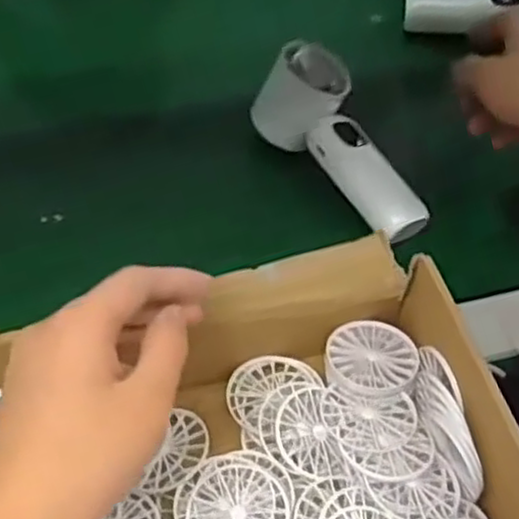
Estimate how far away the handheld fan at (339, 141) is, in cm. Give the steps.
Endpoints: (264, 79), (429, 217)
Actual size ≈ 14.7 cm
Size in pixels = √((429 - 264)² + (217 - 79)²) = 215 px
Focal length ≈ 710 px
Distance = focal length · actual size / size in pixels = 710 · 14.7 / 215 = 48.5 cm
